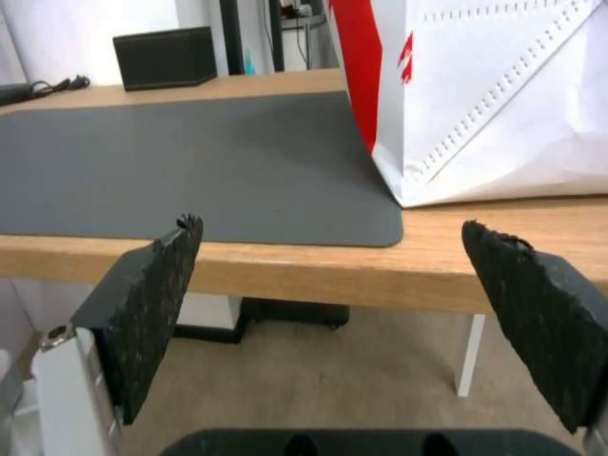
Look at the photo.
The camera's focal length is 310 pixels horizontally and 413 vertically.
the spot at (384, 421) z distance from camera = 954 mm
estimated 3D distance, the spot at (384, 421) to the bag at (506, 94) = 922 mm
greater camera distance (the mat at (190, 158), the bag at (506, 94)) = the mat
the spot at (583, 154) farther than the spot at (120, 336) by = 126 mm
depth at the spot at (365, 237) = 211 mm
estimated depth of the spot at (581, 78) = 188 mm
